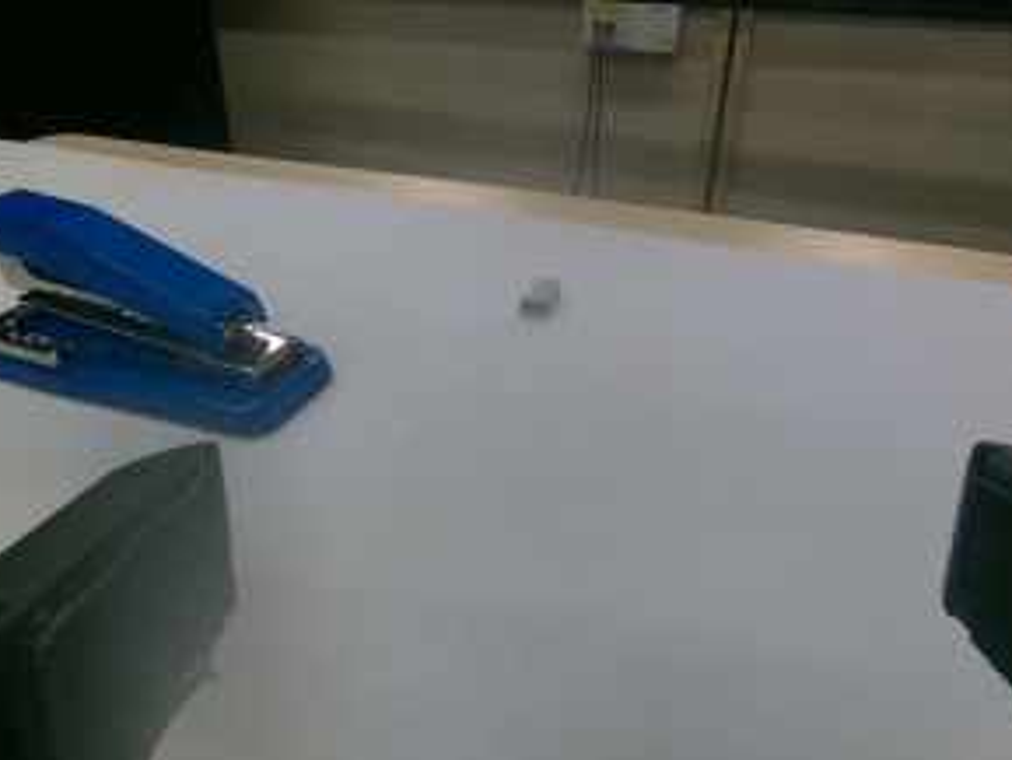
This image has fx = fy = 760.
Operator: Looking at the blue stapler, how wide is it? Answer in a sentence.
Robot: That'd be about 6.0 cm.
